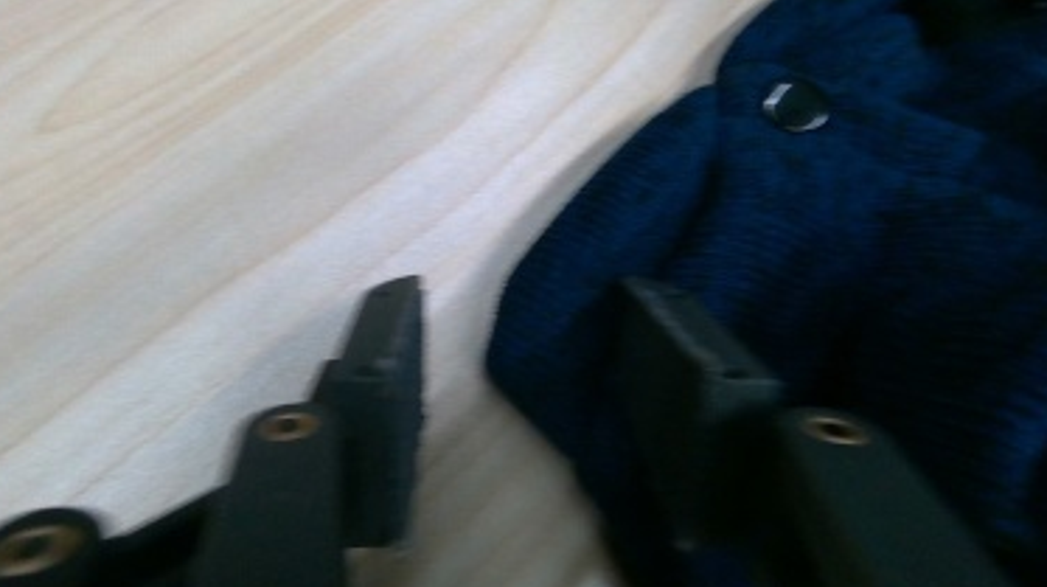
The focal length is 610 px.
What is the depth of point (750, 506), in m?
0.072
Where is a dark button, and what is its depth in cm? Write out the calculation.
Pixel: (798, 102)
Edges: (764, 106), (829, 106)
Size in the image = 829 − 764 = 65 px
True size ≈ 1.2 cm
Distance = focal length × true size / size in the image = 610 × 1.2 / 65 = 11.3 cm
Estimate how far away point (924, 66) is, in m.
0.125
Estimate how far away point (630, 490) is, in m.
0.097
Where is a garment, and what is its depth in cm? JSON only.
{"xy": [860, 237], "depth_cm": 9.7}
